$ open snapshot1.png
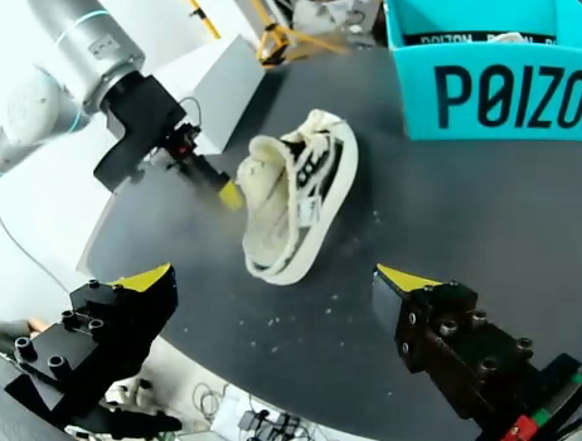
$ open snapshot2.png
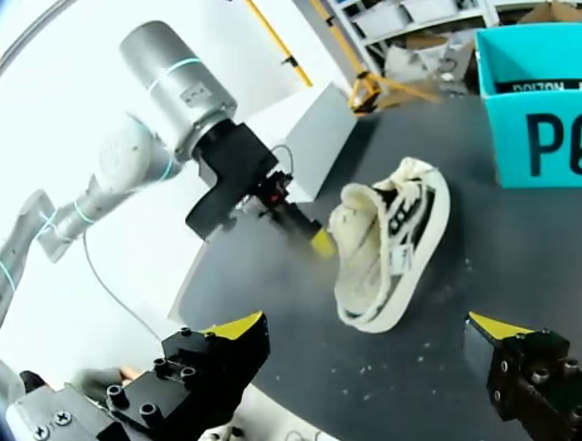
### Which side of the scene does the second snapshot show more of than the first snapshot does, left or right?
Left.

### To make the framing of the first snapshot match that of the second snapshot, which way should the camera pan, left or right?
Left.

